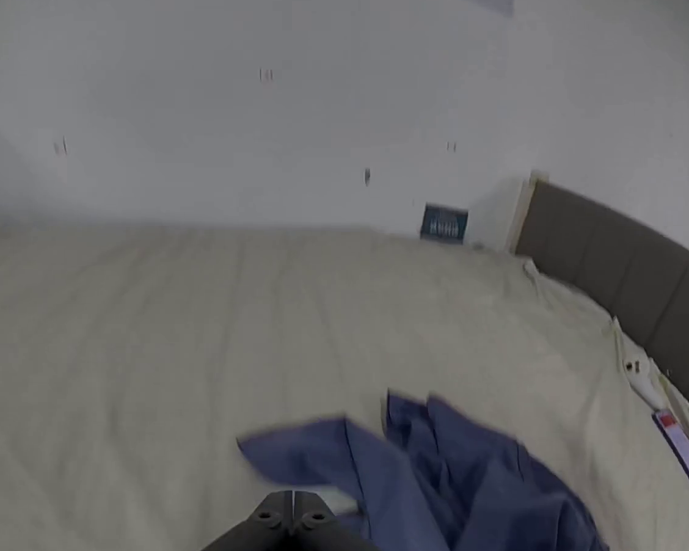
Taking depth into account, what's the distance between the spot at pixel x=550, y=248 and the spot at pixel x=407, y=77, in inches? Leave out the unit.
26.9
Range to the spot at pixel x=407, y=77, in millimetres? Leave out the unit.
985
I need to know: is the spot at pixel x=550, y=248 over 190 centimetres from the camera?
No
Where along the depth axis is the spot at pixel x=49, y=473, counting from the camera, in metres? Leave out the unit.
0.198
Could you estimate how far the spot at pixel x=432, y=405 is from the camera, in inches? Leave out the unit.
14.3
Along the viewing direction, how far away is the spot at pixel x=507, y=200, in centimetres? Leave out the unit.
122.6
